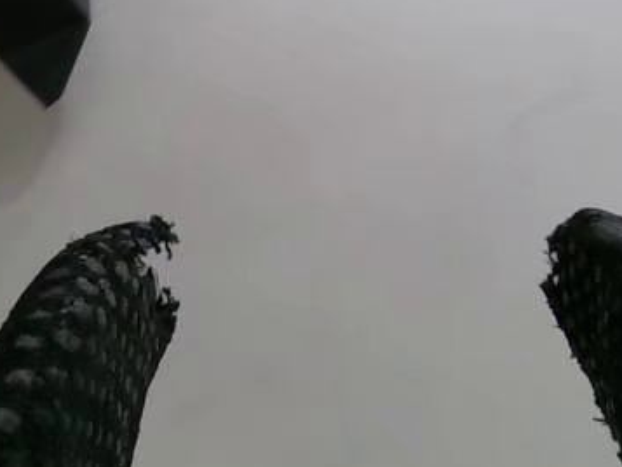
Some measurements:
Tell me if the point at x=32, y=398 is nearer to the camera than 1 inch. no
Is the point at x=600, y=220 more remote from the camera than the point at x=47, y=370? yes
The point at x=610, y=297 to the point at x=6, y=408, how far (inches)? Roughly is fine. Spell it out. three inches
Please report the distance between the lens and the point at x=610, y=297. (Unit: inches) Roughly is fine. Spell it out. three inches
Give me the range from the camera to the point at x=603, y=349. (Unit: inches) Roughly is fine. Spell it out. three inches
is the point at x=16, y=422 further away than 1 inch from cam yes
